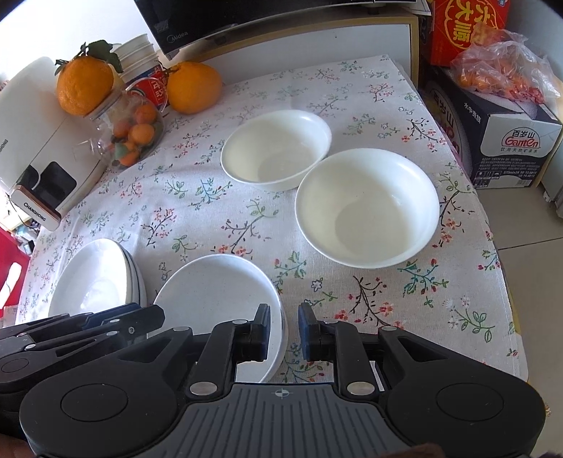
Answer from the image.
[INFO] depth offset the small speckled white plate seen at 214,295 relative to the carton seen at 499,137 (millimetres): -224
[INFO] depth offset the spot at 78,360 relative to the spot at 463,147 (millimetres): -436
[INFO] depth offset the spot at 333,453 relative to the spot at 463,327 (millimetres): -132
